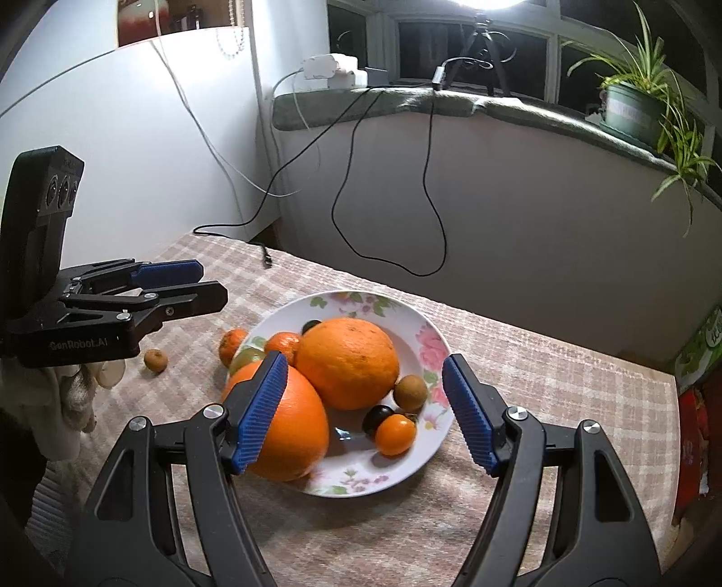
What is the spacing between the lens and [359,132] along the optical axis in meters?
0.465

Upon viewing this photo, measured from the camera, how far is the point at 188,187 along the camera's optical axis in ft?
1.449

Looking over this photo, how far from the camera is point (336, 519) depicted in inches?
5.57

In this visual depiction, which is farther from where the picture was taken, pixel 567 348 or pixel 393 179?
pixel 393 179

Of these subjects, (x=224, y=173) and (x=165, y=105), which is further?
(x=224, y=173)

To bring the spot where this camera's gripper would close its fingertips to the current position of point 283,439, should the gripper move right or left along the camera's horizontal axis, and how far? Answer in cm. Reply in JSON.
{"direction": "left", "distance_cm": 4.1}

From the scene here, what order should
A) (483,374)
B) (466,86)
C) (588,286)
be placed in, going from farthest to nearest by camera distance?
1. (466,86)
2. (588,286)
3. (483,374)

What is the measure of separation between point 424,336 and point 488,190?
33.7 cm

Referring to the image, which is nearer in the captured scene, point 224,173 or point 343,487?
point 343,487

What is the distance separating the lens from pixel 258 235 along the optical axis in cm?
69.6

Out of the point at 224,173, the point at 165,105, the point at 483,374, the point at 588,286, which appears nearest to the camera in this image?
the point at 483,374

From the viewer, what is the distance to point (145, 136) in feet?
1.034

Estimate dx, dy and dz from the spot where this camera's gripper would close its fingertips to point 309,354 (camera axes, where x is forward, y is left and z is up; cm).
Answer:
(4.7, 3.6, -0.9)

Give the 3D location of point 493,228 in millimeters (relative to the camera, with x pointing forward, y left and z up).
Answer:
(473, -245, 106)

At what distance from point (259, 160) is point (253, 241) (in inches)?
8.50

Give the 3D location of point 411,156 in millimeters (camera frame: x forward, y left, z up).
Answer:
(456, -88, 229)

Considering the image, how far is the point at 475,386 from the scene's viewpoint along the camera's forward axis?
88 millimetres

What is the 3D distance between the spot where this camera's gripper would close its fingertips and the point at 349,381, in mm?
43

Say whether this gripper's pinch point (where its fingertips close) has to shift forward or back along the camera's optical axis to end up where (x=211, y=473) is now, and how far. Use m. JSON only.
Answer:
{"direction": "back", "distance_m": 0.081}

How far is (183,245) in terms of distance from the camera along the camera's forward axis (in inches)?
16.21

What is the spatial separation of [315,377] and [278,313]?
0.098 m

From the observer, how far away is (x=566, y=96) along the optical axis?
0.675 meters

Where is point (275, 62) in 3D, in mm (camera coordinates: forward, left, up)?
(482, 208, 530)

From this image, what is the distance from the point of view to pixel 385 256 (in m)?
0.638

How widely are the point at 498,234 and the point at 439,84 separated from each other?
0.293 meters

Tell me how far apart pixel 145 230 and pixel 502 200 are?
64.0cm

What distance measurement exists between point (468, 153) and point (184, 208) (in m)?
0.532
